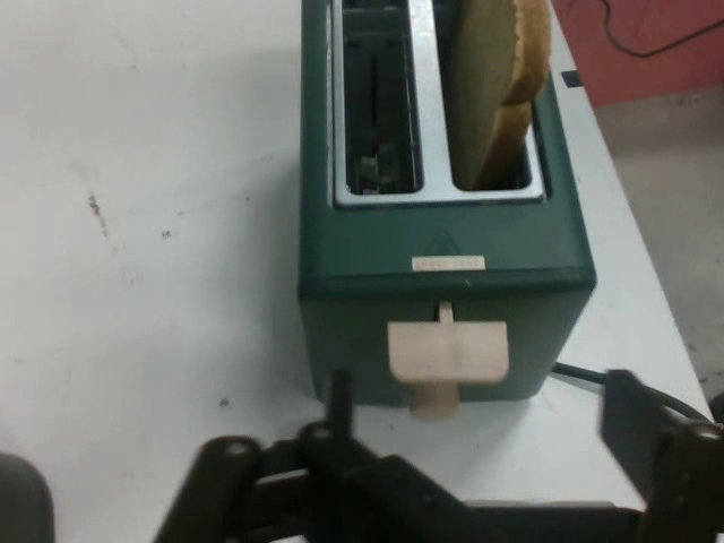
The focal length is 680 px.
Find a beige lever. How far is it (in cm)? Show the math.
Location: (449, 352)
Opposite edges: (395, 378), (506, 336)
Size in the image = sqrt((506 - 395)^2 + (378 - 336)^2) = 119 px
Real size ≈ 5.2 cm
Distance = focal length * real size / size in the image = 680 * 5.2 / 119 = 29.7 cm
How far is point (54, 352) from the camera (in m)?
0.45
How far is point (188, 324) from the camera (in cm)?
45.8
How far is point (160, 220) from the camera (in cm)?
49.9
